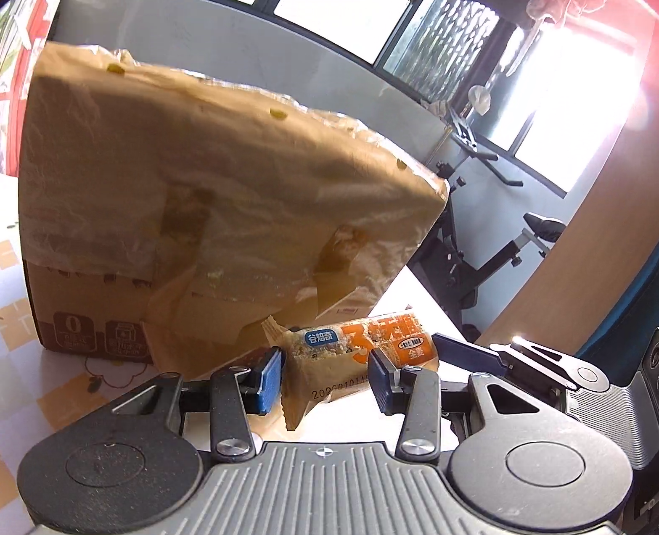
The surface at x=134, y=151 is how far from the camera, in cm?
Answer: 11.0 cm
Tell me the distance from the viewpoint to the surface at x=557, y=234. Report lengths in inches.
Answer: 42.0 in
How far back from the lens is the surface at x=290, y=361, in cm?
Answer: 14.5 cm
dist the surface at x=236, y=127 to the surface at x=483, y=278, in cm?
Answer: 145.3 cm
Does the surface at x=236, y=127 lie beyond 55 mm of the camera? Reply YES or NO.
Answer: YES
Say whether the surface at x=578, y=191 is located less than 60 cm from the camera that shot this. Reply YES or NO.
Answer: NO
